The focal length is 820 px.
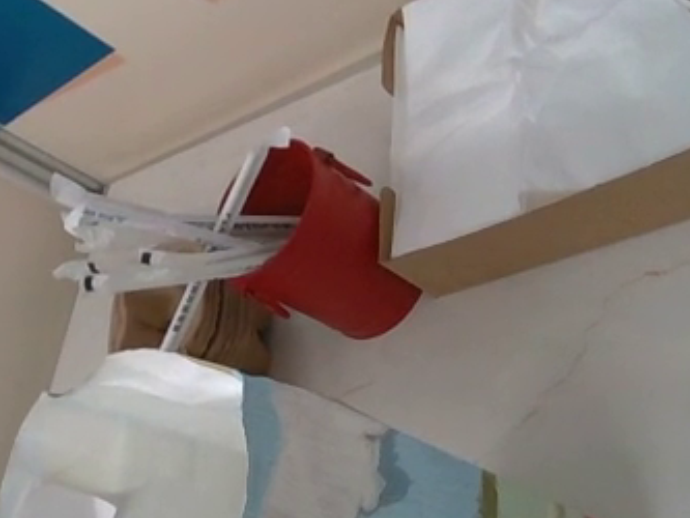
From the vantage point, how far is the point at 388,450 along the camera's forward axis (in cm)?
25.3

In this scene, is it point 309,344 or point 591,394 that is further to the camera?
point 309,344

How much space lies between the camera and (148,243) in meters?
0.474

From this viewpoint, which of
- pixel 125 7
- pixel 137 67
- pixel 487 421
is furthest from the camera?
pixel 137 67

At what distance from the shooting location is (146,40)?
757 mm

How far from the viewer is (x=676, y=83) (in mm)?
439

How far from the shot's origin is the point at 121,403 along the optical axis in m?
0.276

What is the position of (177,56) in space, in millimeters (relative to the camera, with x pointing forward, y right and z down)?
(773, -160, -190)

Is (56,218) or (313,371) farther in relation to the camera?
(56,218)

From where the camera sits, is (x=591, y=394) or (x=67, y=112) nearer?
(x=591, y=394)

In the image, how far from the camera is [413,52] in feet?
1.916

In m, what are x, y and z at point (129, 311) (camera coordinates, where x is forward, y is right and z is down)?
(0.616, -0.167, 0.041)

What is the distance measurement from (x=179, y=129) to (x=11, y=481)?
645 millimetres

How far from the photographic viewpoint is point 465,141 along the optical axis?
1.708 ft

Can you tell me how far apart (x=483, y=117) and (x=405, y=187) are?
64mm

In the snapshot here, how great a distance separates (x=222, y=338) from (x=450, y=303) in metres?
0.159

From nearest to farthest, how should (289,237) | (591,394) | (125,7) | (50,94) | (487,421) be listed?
(591,394)
(487,421)
(289,237)
(125,7)
(50,94)

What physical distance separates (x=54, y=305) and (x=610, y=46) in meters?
0.737

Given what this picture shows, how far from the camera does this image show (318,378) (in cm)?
58.4

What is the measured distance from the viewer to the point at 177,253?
44.3cm

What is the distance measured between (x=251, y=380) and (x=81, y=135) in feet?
2.583

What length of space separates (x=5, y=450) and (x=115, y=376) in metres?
0.732

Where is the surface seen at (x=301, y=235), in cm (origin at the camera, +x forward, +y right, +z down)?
(48.7, -2.7, -1.4)
